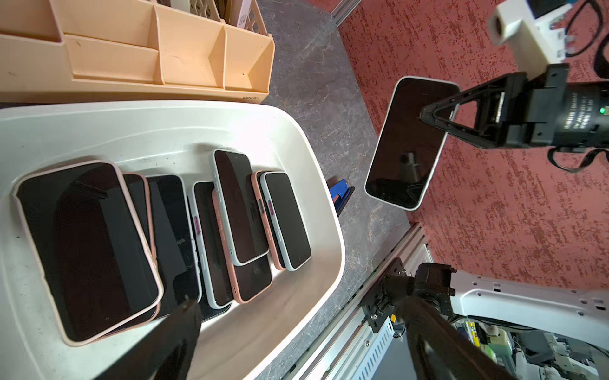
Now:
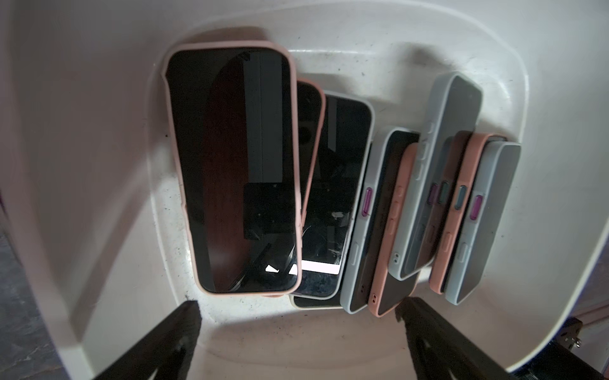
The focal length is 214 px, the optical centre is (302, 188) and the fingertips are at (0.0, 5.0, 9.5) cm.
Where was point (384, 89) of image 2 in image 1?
[191, 167]
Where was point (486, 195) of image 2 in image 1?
[270, 199]
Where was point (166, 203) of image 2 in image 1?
[22, 289]
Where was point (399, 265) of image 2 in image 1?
[234, 254]
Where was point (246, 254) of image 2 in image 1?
[110, 290]
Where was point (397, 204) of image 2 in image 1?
[219, 220]
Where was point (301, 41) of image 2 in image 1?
[123, 156]
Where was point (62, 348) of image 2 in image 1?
out of view
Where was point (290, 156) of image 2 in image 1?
[128, 213]
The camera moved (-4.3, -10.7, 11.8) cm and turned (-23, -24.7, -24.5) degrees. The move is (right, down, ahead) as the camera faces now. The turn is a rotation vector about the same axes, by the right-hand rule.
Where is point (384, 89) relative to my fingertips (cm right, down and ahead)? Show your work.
In image 1: (191, 167)
Lens distortion: small
Corrected for the turn = (191, 167) rotated by (23, 24.7, 24.5) degrees = (320, 52)
Disparity in x = 320 - 384 = -64 px
Pixels from centre = 320 - 302 = 18 px
Depth = (focal length * move right - pixels from centre * move ahead) / disparity = (214 * (-4.3) - 18 * 11.8) / (-64) = (-920.2 - 212.4) / (-64) = -1132.6 / (-64) = 17.7 cm
Right of the camera ~ 6.8 cm
Down from the camera ~ -7.7 cm
Offset = (right, down, depth) - fingertips = (6.8, -7.7, 17.7) - (0.0, 5.0, 9.5) = (6.8, -12.7, 8.2) cm
Is that point where the fingertips would close? no
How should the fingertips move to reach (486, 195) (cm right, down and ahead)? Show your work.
In image 1: (270, 199)
Lens distortion: small
Corrected for the turn = (270, 199) rotated by (23, 24.7, 24.5) degrees = (382, 115)
Disparity in x = 382 - 486 = -104 px
Pixels from centre = 382 - 302 = 80 px
Depth = (focal length * move right - pixels from centre * move ahead) / disparity = (214 * (-4.3) - 80 * 11.8) / (-104) = (-920.2 - 944) / (-104) = -1864.2 / (-104) = 17.9 cm
Right of the camera = (x - centre x) * depth / focal length = (486 - 302) * 17.9 / 214 = 15.4 cm
Down from the camera = (y - centre y) * depth / focal length = (195 - 188) * 17.9 / 214 = 0.6 cm
Offset = (right, down, depth) - fingertips = (15.4, 0.6, 17.9) - (0.0, 5.0, 9.5) = (15.4, -4.4, 8.4) cm
Is that point where the fingertips would close? no
